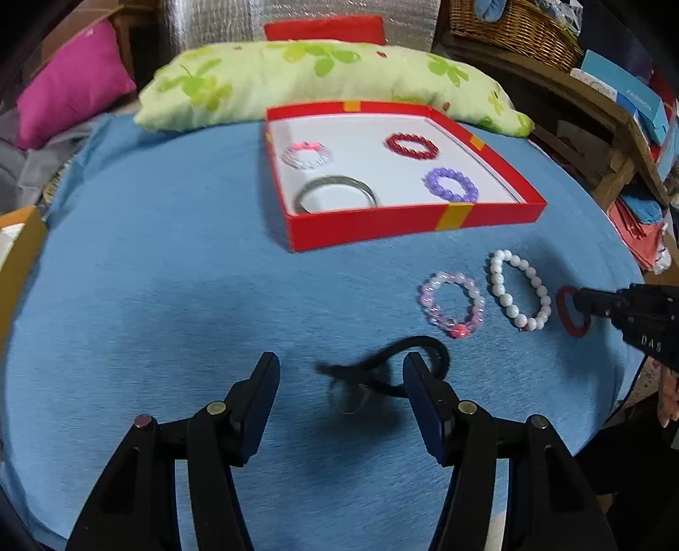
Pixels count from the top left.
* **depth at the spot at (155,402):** 114 mm
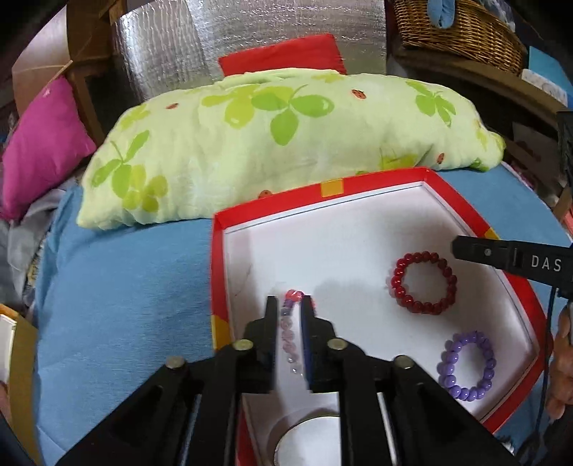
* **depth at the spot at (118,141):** 219 mm
